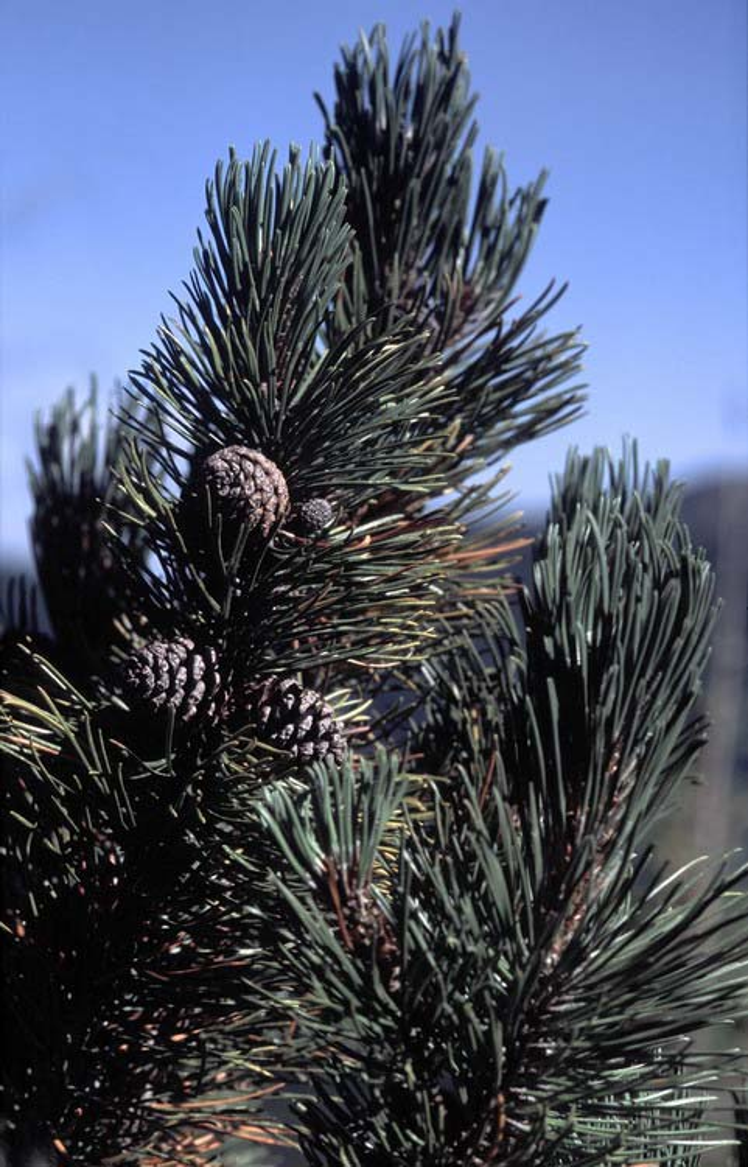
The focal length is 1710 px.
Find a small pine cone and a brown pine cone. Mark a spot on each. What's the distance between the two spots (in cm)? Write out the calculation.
Small pine cone: at (174, 677), depth ≈ 57.4 cm
Brown pine cone: at (294, 719), depth ≈ 57.9 cm
Difference in the image plane ≈ 4.3 cm
Depth difference = 57.9 - 57.4 = 0.5 cm
Straight-line distance = sqrt(difference in the image plane^2 + depth difference^2) = sqrt(4.3^2 + 0.5^2) = 4.3 cm
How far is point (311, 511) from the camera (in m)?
0.589
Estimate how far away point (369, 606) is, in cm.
61.0
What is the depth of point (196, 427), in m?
0.605
